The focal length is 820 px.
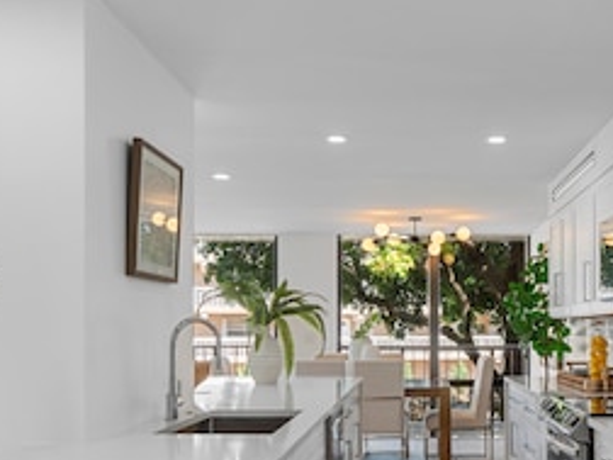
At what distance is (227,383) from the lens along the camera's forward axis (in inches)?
205

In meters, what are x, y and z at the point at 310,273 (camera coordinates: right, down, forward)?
(0.06, 0.52, 9.51)

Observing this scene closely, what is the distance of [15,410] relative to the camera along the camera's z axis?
2771 millimetres

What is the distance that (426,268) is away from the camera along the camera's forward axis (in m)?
9.73

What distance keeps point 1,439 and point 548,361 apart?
4.18m

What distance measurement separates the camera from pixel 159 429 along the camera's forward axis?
3.08 metres

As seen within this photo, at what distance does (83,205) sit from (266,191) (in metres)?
4.04

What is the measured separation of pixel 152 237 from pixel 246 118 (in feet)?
4.37

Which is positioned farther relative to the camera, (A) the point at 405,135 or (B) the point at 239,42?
(A) the point at 405,135

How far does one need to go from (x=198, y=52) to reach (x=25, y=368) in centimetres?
144

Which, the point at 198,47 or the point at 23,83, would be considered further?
the point at 198,47

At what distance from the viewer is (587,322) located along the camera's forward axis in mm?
5030

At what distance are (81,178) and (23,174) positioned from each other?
0.19 m

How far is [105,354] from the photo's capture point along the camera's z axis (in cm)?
294

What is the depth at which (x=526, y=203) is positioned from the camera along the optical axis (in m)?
7.19

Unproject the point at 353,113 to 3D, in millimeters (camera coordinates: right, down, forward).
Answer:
(260, -592, 4374)

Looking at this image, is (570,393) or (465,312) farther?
(465,312)

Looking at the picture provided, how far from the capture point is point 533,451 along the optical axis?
14.7ft

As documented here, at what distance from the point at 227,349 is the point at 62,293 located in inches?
295

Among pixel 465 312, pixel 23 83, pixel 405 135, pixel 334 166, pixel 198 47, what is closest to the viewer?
pixel 23 83

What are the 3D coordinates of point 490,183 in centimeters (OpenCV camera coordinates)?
(144, -35, 636)

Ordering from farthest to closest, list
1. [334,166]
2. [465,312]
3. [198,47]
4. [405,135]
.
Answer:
[465,312] > [334,166] > [405,135] > [198,47]

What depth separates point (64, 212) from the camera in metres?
2.81
